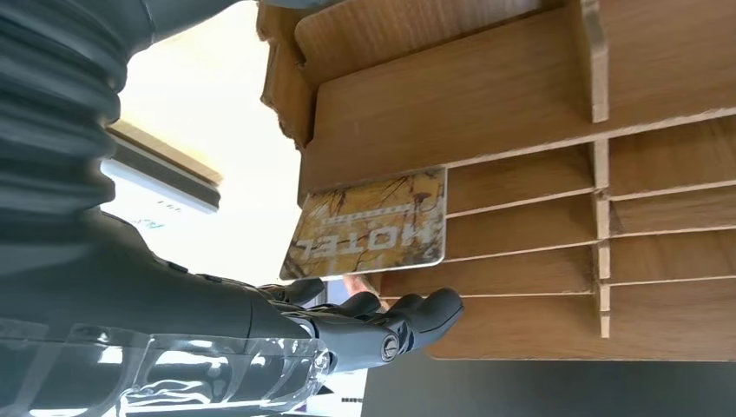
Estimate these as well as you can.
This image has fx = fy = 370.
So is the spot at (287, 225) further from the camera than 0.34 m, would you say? yes
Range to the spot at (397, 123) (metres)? 0.137 m
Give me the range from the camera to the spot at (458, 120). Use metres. 0.127 m
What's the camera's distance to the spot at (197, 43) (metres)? 0.182 m
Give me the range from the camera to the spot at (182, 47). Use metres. 0.185 m
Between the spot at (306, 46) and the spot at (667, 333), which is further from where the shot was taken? the spot at (667, 333)
